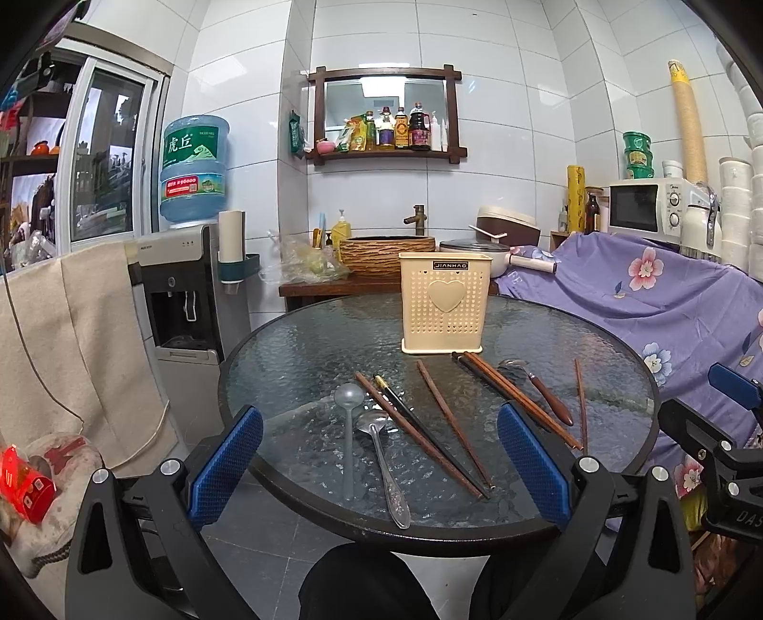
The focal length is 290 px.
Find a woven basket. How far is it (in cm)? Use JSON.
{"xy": [366, 254], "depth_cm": 102.7}
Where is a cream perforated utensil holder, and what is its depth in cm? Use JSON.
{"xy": [443, 285], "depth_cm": 43.0}
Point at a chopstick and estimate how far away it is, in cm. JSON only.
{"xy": [364, 382], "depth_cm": 38.0}
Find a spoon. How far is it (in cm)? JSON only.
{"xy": [369, 422], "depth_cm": 29.2}
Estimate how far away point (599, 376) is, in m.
0.361
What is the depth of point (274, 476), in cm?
22.3
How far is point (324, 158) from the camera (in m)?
1.244
